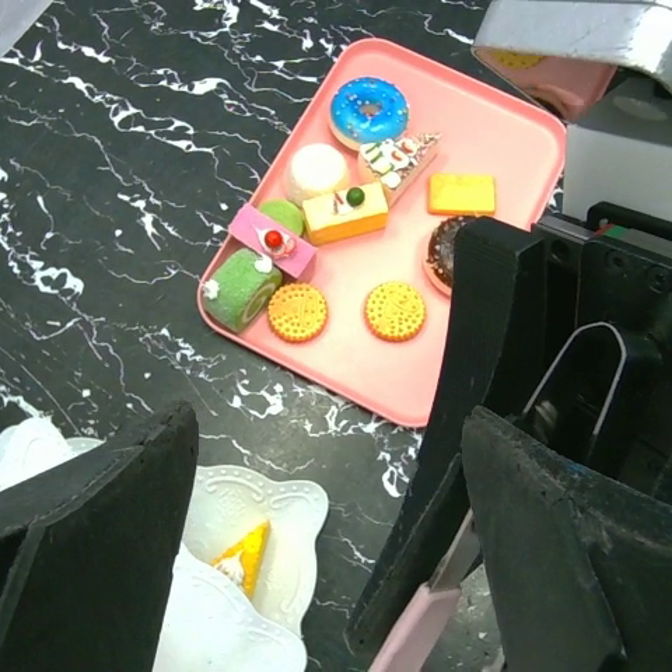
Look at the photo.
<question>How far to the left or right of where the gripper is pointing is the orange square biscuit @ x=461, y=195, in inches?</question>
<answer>right by 4.2 in</answer>
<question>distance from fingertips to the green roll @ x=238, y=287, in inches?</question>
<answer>12.1 in</answer>
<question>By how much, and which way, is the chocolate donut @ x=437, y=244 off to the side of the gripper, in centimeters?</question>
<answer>right by 8.1 cm</answer>
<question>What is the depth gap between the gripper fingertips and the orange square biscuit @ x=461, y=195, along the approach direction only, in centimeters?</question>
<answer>33.8 cm</answer>
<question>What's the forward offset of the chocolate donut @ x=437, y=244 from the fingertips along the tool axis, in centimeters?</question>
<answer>28.1 cm</answer>
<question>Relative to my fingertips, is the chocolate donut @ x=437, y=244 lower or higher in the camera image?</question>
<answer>higher</answer>
